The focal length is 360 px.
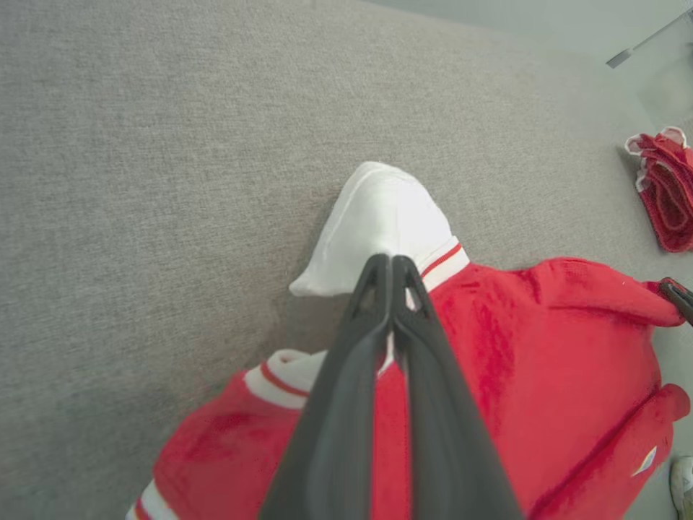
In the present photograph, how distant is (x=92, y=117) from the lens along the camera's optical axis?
0.176 meters

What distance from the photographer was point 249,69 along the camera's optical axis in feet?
0.732

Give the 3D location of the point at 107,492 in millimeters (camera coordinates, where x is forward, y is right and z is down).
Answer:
(143, -93, 91)

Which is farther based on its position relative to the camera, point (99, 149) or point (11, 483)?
point (99, 149)

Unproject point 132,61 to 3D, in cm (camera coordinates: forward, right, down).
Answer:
(19.3, -11.6, -10.8)

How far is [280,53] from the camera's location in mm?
238

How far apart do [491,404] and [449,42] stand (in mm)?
335

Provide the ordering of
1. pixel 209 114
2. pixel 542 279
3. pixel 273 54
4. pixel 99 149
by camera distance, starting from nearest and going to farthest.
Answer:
1. pixel 99 149
2. pixel 209 114
3. pixel 273 54
4. pixel 542 279

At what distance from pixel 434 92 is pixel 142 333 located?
280mm

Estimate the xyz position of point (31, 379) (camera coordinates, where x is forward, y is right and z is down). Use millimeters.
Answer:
(142, -121, 46)

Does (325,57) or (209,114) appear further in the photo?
(325,57)

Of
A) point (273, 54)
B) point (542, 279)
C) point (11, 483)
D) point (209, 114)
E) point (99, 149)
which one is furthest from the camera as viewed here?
point (542, 279)

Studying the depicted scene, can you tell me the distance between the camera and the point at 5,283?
0.146m

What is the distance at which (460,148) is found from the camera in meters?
0.287

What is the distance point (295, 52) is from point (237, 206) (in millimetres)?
130

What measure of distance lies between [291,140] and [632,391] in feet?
1.230

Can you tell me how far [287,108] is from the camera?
226 millimetres

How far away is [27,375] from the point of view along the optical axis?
0.142 metres

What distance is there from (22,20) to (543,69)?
48.3 centimetres

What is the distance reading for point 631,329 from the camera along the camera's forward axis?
12.39 inches

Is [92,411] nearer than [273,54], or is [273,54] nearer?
[92,411]

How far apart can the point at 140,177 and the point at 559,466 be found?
33.2cm

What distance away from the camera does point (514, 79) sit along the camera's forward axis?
37.8cm
